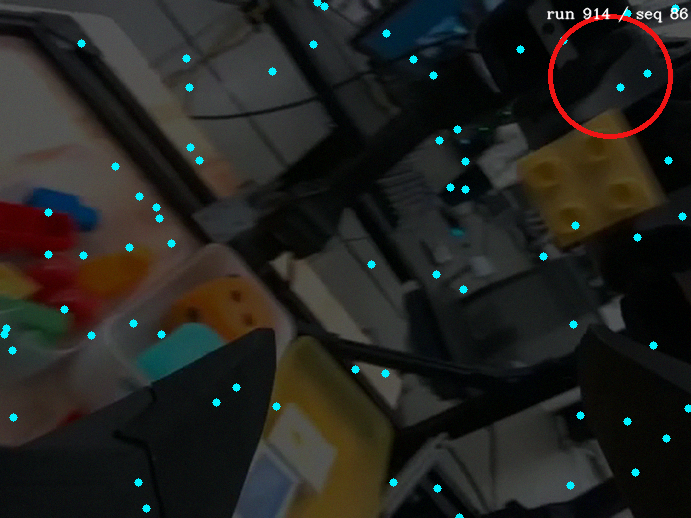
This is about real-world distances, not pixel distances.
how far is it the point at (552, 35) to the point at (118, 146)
Roughly 556 millimetres.
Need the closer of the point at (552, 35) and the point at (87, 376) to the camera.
The point at (552, 35).
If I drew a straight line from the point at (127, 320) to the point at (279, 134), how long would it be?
Roughly 2728 millimetres.
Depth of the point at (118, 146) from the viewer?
Roughly 607 millimetres.
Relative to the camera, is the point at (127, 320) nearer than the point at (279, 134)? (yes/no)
Yes.
